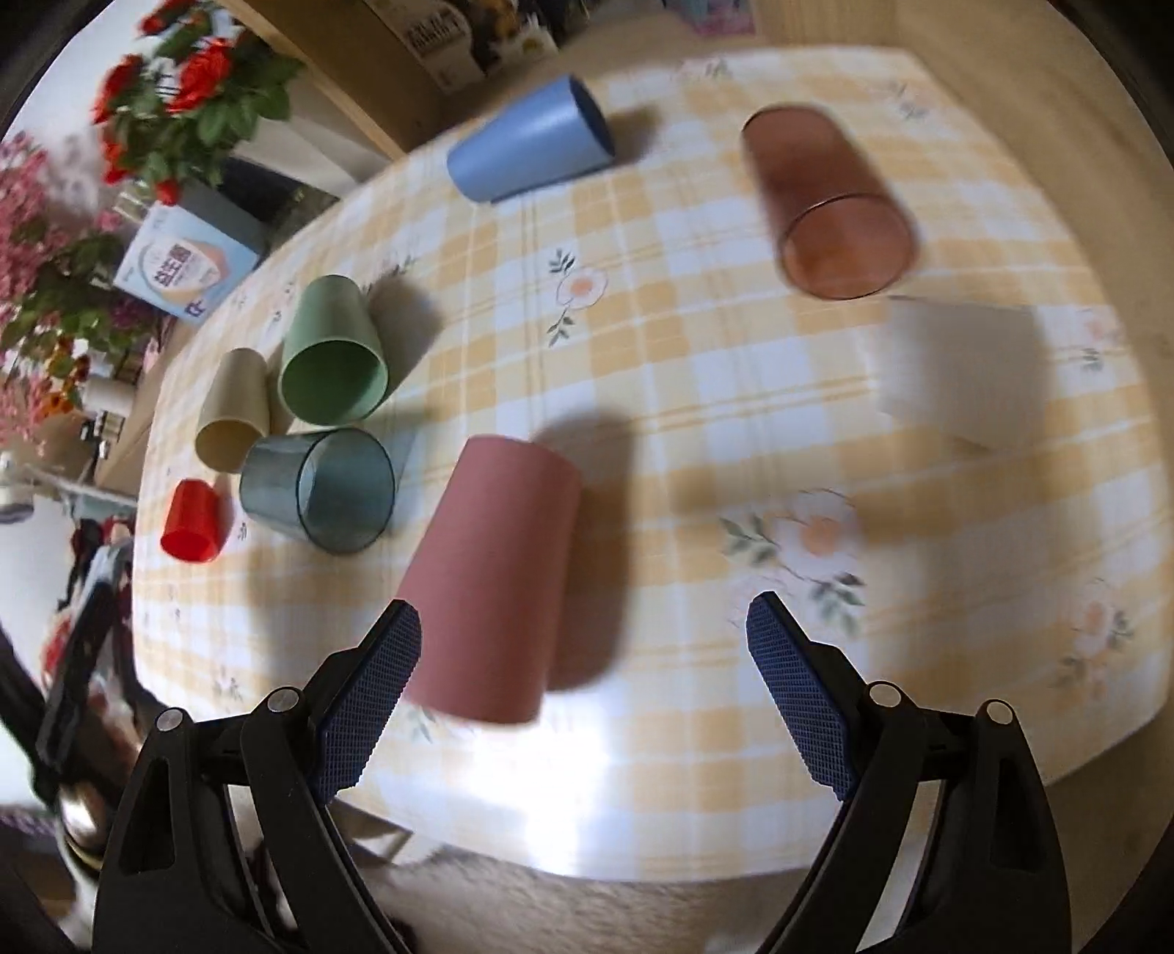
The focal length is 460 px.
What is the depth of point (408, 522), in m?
0.245
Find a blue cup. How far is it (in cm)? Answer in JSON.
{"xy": [548, 137], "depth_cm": 21.7}
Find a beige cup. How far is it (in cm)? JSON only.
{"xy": [234, 415], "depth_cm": 27.3}
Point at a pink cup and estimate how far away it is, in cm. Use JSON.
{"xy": [486, 574], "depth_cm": 15.7}
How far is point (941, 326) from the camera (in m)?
0.116
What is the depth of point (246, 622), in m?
0.296
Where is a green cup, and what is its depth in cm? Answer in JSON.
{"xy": [332, 382], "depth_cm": 27.6}
